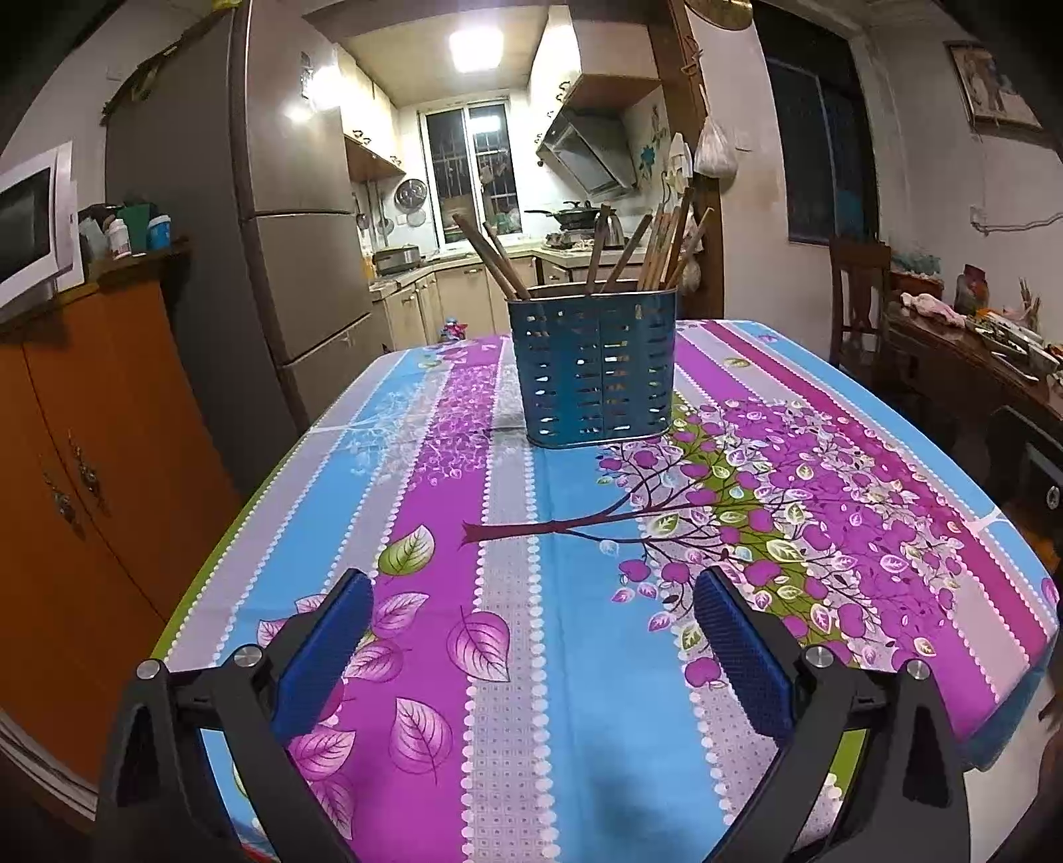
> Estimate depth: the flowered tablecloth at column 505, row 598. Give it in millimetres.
245 mm
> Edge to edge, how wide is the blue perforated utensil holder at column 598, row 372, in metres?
0.144 m
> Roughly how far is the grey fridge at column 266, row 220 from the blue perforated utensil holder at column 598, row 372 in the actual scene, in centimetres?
82.2 cm
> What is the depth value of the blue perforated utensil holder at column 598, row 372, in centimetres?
35.1 cm
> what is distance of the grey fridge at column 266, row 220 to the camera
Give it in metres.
0.644 m
